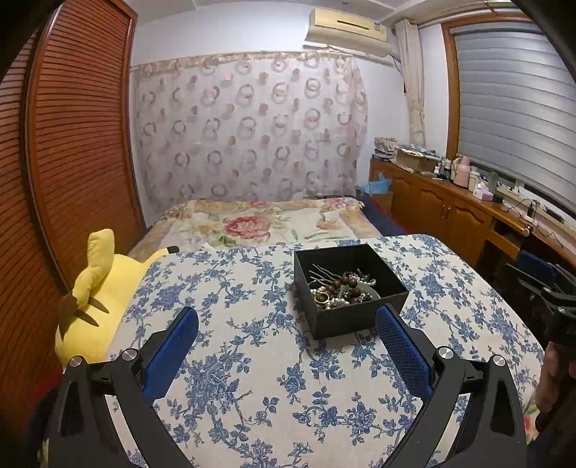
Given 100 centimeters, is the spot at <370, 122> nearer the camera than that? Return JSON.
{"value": false}
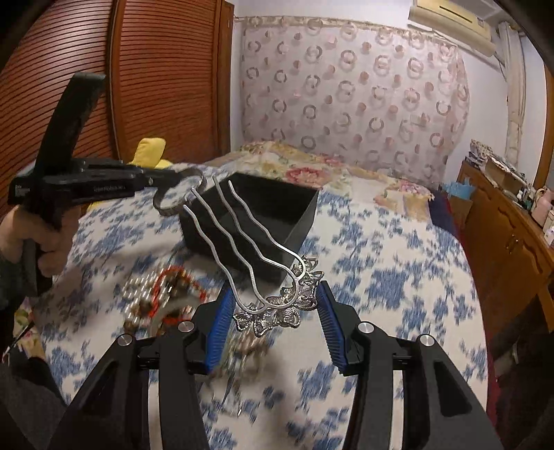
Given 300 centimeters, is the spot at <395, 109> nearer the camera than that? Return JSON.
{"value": true}
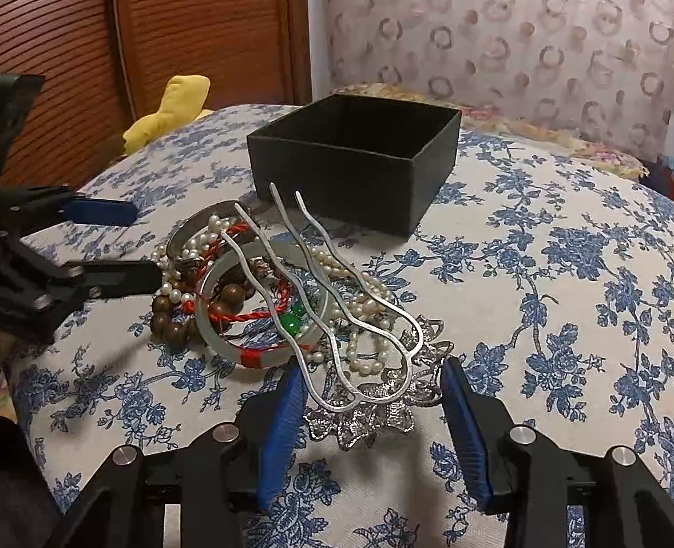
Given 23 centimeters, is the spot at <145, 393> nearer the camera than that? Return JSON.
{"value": true}
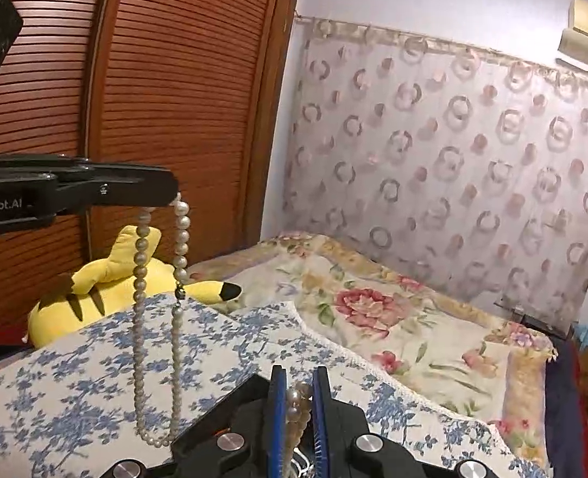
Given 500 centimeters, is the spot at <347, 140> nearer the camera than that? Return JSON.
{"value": true}
